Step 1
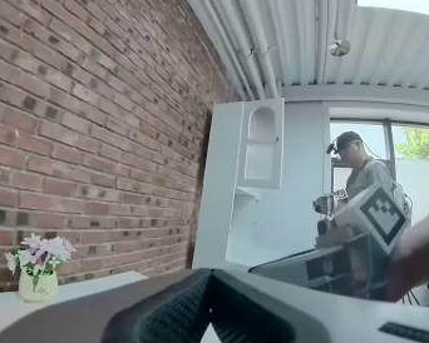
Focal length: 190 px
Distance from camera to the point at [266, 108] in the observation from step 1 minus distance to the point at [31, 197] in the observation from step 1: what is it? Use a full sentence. The point at [266, 108] in the observation from step 1 sits deeper in the scene than the point at [31, 197] in the observation from step 1, by 86 centimeters.
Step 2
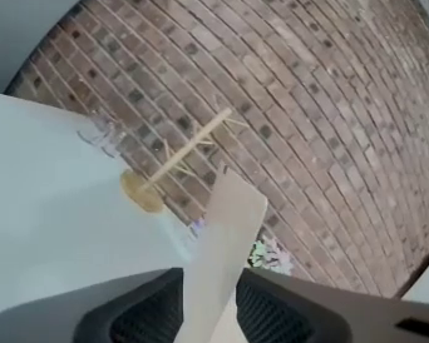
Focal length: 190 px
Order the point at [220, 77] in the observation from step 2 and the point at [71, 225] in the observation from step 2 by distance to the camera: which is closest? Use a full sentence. Checking the point at [220, 77] in the observation from step 2 against the point at [71, 225] in the observation from step 2, the one with less depth is the point at [71, 225] in the observation from step 2.
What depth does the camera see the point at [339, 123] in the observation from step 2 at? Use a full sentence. The picture puts the point at [339, 123] in the observation from step 2 at a depth of 62 centimeters.
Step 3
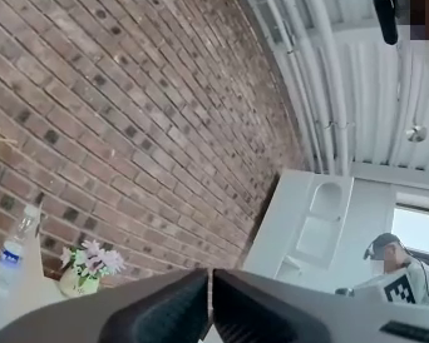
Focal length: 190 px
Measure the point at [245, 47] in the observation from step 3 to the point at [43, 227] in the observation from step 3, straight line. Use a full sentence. The direct distance between the point at [245, 47] in the observation from step 3 and the point at [43, 227] in the observation from step 3 works out to 136 centimeters.
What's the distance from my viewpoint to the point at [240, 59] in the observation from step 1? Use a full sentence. The camera is separated from the point at [240, 59] in the observation from step 1 by 177 centimeters.
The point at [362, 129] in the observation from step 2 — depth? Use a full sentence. The point at [362, 129] in the observation from step 2 sits 63 centimeters from the camera.
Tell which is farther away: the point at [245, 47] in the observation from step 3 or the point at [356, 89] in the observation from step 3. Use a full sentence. Of the point at [245, 47] in the observation from step 3 and the point at [356, 89] in the observation from step 3, the more remote from the camera is the point at [356, 89] in the observation from step 3.
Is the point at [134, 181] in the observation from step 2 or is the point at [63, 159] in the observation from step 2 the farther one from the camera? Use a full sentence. Looking at the point at [134, 181] in the observation from step 2 and the point at [63, 159] in the observation from step 2, the one further back is the point at [134, 181] in the observation from step 2.
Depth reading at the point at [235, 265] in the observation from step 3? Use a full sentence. Seen from the camera, the point at [235, 265] in the observation from step 3 lies at a depth of 130 centimeters.
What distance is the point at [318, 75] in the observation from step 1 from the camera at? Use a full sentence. From the lens, the point at [318, 75] in the observation from step 1 is about 221 centimeters away.
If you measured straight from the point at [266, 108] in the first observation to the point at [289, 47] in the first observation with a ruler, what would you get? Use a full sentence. The distance separating the point at [266, 108] in the first observation and the point at [289, 47] in the first observation is roughly 124 centimeters.
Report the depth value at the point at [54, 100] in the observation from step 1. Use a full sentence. The range from the camera to the point at [54, 100] in the observation from step 1 is 50 centimeters.
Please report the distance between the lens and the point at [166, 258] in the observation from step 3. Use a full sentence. Seen from the camera, the point at [166, 258] in the observation from step 3 lies at a depth of 83 centimeters.
